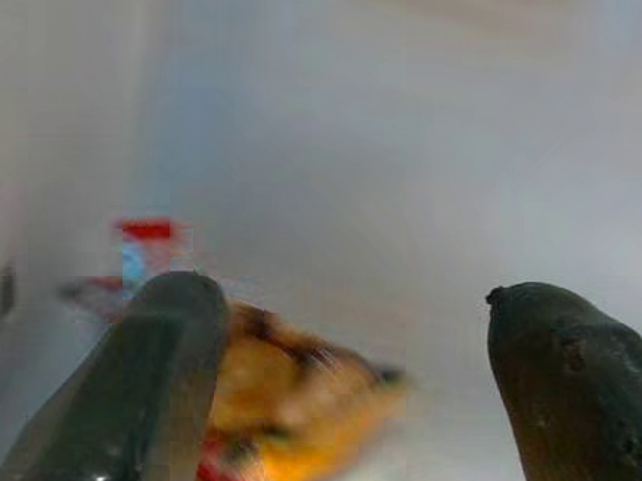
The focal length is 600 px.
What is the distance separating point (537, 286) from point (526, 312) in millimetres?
11

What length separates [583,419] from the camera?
67mm

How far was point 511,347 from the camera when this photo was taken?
8.5cm

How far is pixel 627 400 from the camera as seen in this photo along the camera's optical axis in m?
0.06

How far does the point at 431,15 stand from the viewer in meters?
0.18

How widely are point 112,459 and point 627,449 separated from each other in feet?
0.17

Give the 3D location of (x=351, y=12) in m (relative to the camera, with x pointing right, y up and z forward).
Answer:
(0.009, 0.070, 0.183)

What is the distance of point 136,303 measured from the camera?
7.8 centimetres

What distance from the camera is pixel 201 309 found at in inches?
3.09

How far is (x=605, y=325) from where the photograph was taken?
0.08 meters

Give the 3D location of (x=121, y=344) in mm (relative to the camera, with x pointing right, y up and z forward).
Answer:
(-23, -12, 69)

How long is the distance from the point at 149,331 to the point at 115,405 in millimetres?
11

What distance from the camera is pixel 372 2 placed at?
7.10 inches

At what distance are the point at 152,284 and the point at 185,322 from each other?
1.4cm

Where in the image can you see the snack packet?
(284,407)
